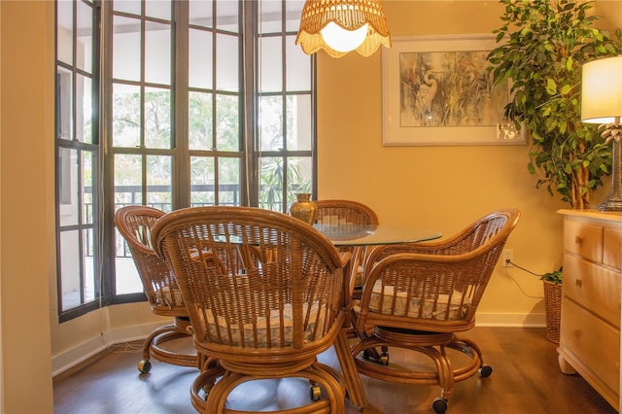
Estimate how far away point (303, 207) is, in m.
1.985
